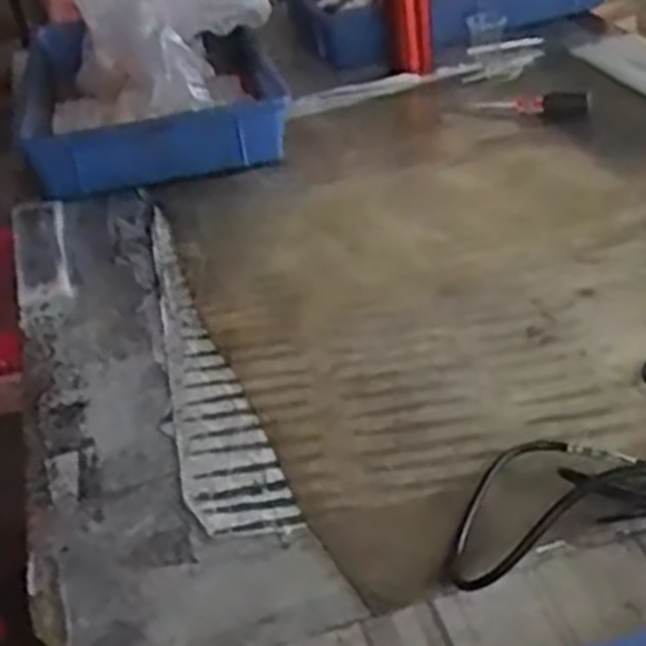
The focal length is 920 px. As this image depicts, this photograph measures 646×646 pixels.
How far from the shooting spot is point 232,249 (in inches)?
34.77

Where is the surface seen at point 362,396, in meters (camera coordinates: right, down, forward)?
(0.030, 0.054, 0.679)

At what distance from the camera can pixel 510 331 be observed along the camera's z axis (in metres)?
0.730

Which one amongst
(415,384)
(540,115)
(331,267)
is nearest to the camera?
(415,384)

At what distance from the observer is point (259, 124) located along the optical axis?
39.69 inches

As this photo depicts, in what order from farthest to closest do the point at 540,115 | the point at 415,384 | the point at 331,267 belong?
the point at 540,115
the point at 331,267
the point at 415,384

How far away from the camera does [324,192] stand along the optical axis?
0.961 metres

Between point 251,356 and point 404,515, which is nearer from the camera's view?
point 404,515

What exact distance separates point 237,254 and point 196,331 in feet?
0.421

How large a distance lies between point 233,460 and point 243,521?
55mm

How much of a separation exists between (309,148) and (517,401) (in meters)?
0.513

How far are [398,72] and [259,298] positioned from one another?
0.516 metres

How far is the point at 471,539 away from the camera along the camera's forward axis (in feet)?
1.781

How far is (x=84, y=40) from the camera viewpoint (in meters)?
1.188

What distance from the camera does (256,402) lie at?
68.6cm

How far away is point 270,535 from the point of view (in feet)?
1.889

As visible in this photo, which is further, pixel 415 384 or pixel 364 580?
pixel 415 384

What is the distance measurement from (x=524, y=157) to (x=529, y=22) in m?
0.333

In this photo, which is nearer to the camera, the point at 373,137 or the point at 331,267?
the point at 331,267

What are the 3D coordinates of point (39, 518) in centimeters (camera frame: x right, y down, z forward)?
(-18.7, 12.9, 61.2)

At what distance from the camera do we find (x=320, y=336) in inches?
29.00

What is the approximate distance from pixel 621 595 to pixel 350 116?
2.356ft

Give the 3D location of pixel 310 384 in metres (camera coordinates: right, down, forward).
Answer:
(-0.009, 0.047, 0.697)
